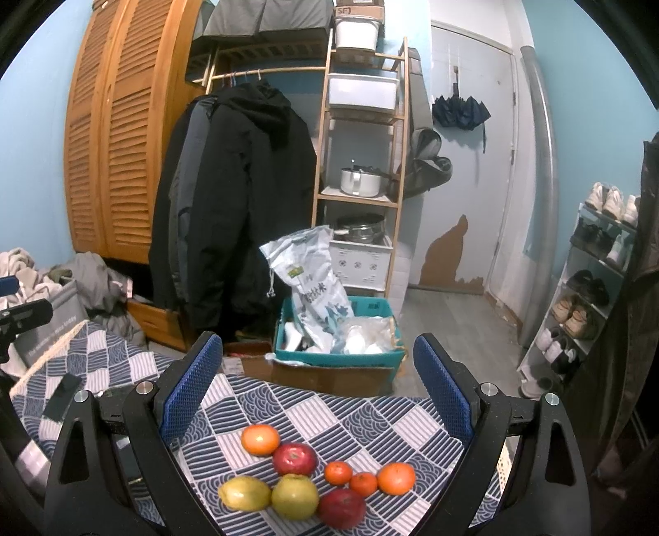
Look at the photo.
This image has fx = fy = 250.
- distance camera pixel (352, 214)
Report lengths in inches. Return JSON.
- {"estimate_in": 42.1}
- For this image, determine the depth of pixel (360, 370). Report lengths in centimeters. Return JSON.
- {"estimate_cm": 63.9}
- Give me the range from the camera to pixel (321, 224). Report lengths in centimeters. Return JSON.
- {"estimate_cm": 103.3}
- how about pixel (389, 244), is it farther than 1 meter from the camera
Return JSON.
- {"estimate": false}
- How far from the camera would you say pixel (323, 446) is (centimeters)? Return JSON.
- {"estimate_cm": 37.3}
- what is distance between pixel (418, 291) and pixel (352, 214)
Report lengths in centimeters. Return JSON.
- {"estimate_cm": 94.9}
